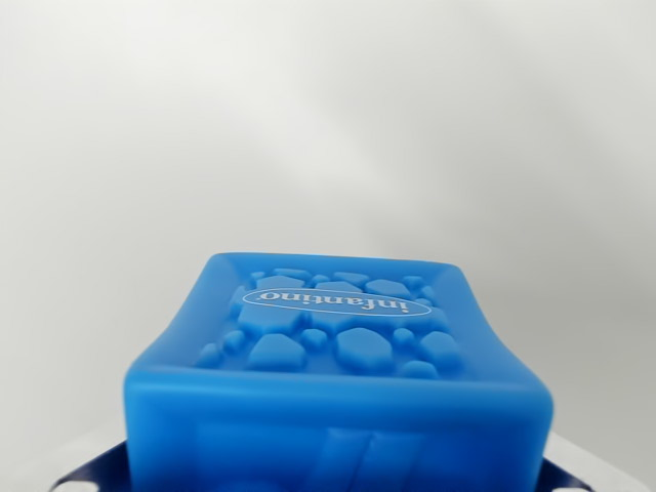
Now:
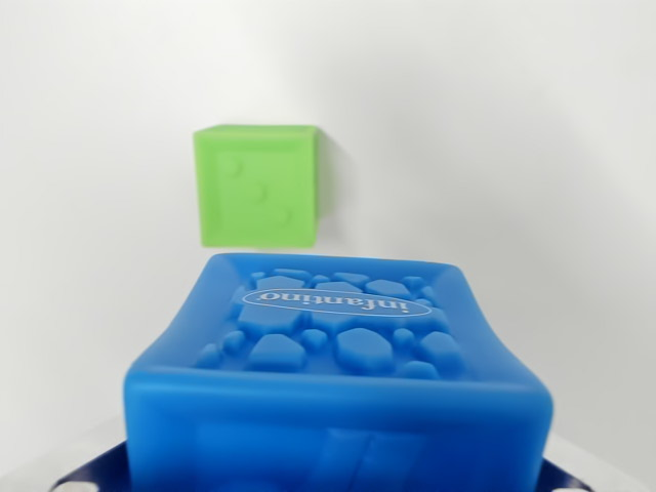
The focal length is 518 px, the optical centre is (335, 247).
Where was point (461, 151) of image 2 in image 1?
out of view
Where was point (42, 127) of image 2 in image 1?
out of view
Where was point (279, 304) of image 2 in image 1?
moved
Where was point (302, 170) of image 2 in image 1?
out of view
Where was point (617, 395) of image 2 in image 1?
[212, 224]
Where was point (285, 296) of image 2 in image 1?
moved
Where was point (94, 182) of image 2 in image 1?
out of view
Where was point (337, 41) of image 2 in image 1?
out of view
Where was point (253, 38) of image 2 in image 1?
out of view
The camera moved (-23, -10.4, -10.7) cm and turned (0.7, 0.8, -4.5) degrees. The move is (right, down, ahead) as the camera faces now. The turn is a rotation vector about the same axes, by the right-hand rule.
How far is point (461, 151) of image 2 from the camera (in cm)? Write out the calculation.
Same point in image 1: out of view, so can't triangulate
Depth ~ 28.4 cm
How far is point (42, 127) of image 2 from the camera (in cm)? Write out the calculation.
Same point in image 1: out of view, so can't triangulate
Depth ~ 28.0 cm
